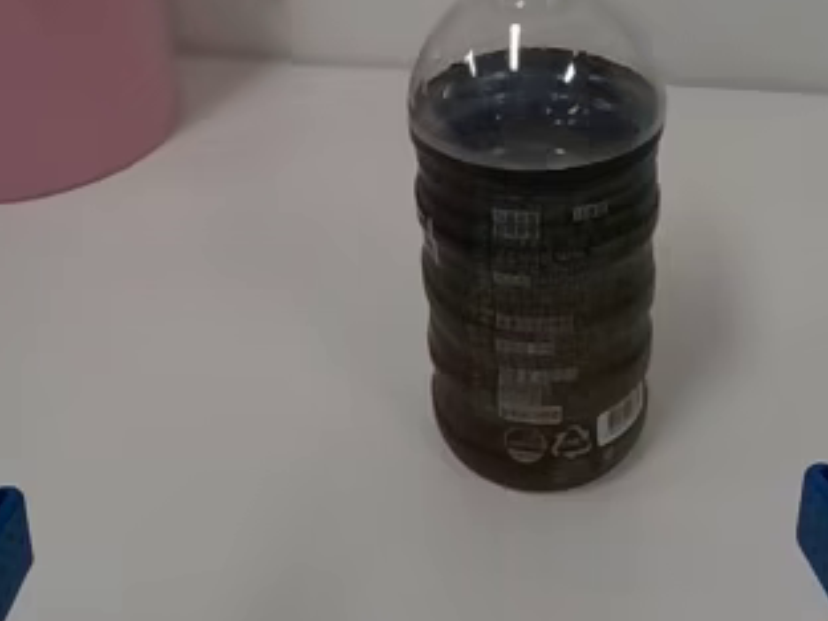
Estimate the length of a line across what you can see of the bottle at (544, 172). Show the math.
True size ≈ 6.3 cm
Opposite edges: (417, 172), (656, 172)
Size in the image = 656 - 417 = 239 px
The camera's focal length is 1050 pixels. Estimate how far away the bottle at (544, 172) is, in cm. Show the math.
Depth = focal length · true size / size in the image = 1050 · 6.3 / 239 = 27.7 cm
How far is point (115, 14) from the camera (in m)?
0.481
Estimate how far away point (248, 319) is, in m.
0.404
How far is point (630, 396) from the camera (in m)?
0.313
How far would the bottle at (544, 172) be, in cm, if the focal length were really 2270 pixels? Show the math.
Depth = focal length · true size / size in the image = 2270 · 6.3 / 239 = 59.8 cm
